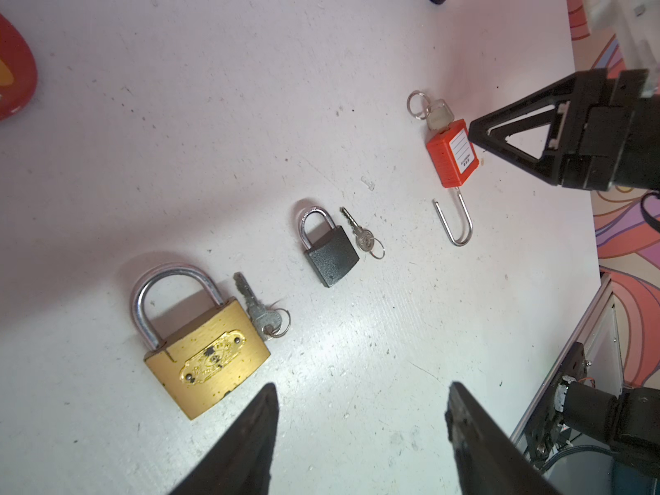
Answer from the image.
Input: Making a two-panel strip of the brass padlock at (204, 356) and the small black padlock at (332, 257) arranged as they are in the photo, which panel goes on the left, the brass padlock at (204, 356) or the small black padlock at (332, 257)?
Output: The brass padlock.
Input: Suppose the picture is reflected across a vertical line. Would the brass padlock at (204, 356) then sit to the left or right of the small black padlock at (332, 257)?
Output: Right.
